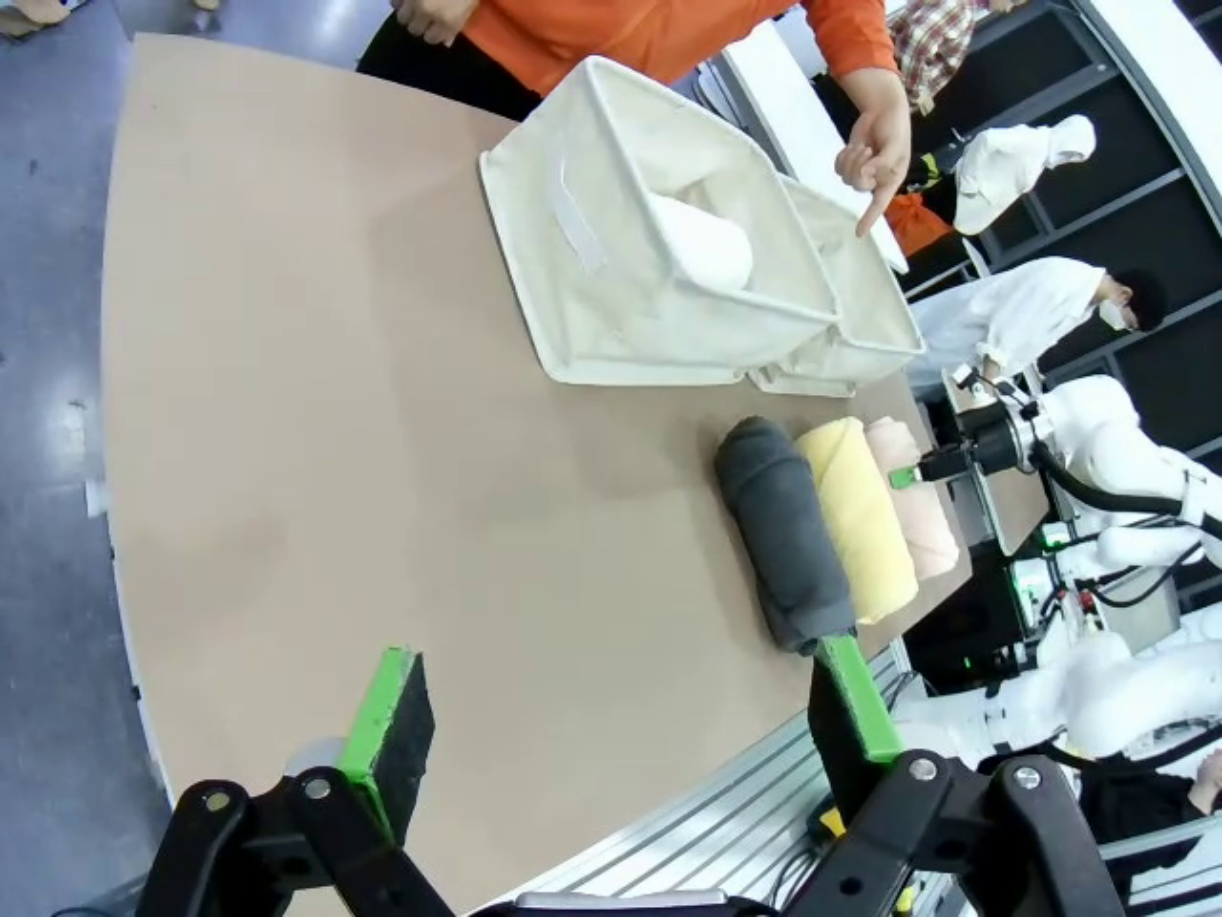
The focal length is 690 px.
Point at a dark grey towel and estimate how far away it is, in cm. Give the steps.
Pixel: (766, 478)
Edges: (746, 547), (822, 521)
Apparent size = √((822 − 746)² + (547 − 521)²) = 80 px
Physical size ≈ 7.0 cm
Distance = focal length × physical size / apparent size = 690 × 7.0 / 80 = 60.4 cm
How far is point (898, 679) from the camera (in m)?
1.092
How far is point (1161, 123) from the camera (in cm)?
282.5
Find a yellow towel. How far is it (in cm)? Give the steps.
Pixel: (854, 501)
Edges: (827, 424), (892, 612)
Apparent size = √((892 − 827)² + (612 − 424)²) = 199 px
Physical size ≈ 21.0 cm
Distance = focal length × physical size / apparent size = 690 × 21.0 / 199 = 72.8 cm
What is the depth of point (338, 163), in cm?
43.6
